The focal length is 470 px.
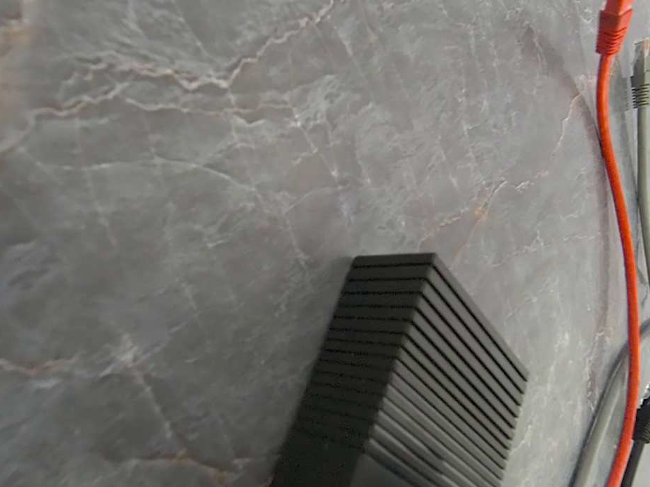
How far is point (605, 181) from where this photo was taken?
0.31 m

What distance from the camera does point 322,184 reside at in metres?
0.14

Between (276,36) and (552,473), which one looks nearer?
(276,36)

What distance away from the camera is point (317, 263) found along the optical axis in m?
0.13

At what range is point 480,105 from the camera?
0.664 ft

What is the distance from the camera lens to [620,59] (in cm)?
35.2

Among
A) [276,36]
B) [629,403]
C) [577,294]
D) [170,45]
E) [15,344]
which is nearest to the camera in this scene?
[15,344]

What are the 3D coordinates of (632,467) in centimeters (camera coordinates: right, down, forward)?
(20.5, 14.1, 31.3)

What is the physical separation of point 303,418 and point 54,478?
55mm

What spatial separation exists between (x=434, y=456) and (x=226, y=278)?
6.5 centimetres

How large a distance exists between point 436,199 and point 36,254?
0.427 feet

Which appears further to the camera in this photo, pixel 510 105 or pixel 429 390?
pixel 510 105

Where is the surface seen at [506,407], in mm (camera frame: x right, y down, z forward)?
(55, 47, 143)

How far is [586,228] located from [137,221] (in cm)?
26.6

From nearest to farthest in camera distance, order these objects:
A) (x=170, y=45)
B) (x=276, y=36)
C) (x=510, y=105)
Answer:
(x=170, y=45)
(x=276, y=36)
(x=510, y=105)

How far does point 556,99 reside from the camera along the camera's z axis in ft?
0.85

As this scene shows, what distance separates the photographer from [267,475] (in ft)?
0.37

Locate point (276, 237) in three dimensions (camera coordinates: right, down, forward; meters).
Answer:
(-0.012, -0.001, 0.122)

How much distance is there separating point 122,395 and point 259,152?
0.203 ft

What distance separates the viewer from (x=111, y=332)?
0.09m

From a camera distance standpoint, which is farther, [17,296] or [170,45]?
[170,45]

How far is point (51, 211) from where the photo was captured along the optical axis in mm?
85

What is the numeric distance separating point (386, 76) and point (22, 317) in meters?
0.12
